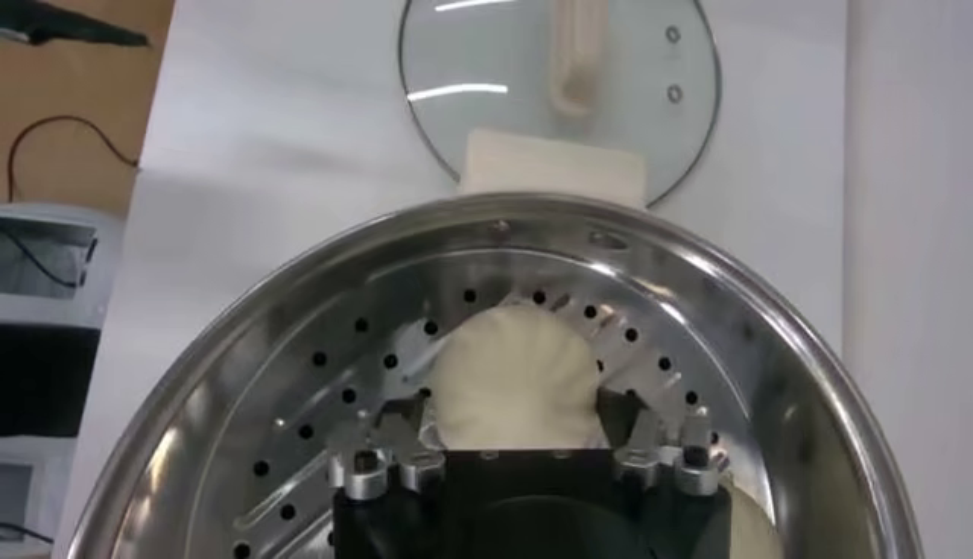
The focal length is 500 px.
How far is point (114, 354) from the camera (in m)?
0.358
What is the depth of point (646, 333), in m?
0.239
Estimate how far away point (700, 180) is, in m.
0.438
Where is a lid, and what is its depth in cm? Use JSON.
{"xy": [589, 72], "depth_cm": 36.9}
